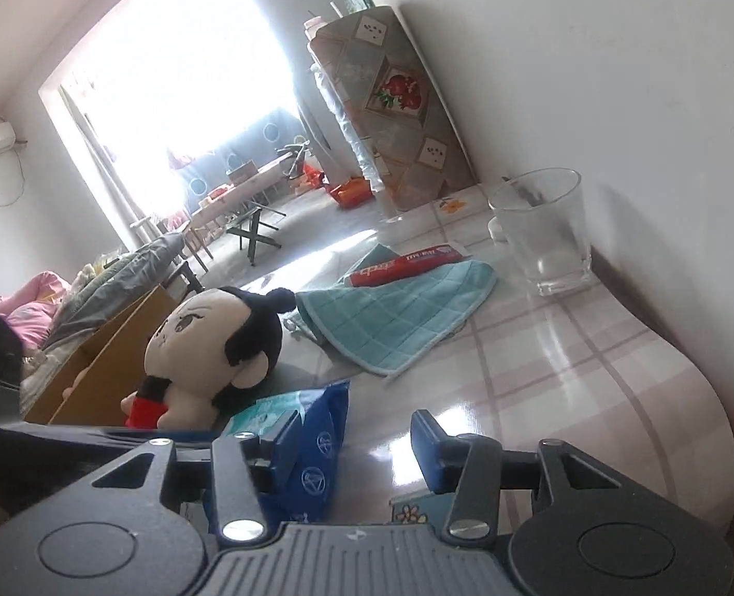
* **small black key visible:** No.
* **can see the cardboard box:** Yes.
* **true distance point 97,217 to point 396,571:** 11.8 feet.
